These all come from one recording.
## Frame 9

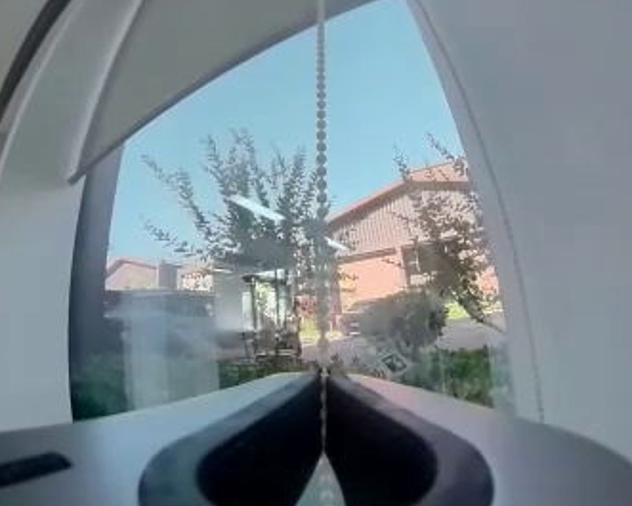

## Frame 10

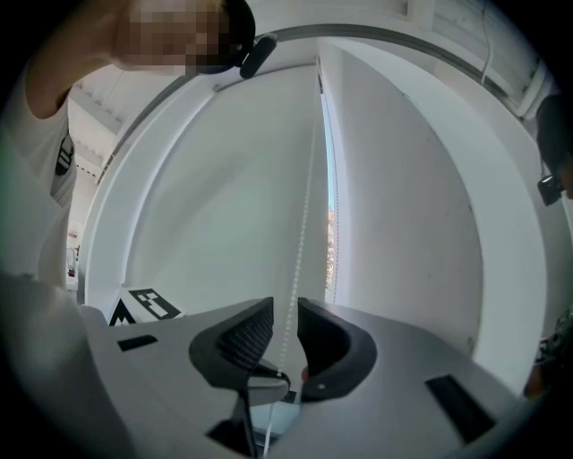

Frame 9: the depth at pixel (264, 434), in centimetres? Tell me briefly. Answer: Seen from the camera, pixel (264, 434) lies at a depth of 7.6 centimetres.
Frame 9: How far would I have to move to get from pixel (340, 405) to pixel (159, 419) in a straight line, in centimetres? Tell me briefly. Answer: The real-world distance between pixel (340, 405) and pixel (159, 419) is approximately 5.7 centimetres.
